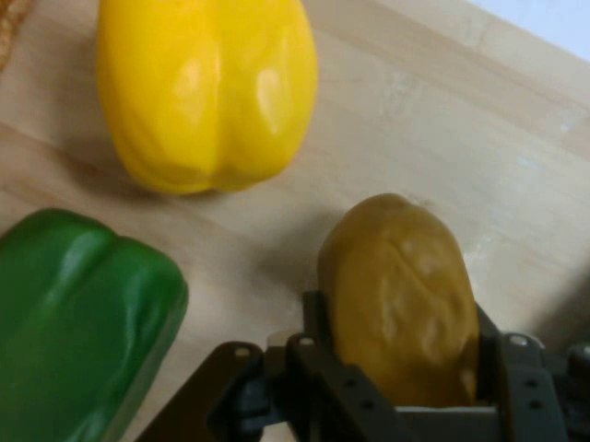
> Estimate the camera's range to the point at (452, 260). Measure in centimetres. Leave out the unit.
15.9
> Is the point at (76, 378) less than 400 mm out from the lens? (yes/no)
Yes
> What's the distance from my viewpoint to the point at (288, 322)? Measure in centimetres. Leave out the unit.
22.2
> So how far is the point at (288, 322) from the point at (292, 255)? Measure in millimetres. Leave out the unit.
27
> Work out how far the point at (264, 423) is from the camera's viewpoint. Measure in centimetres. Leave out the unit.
13.2
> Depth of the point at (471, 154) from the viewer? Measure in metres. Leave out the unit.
0.239
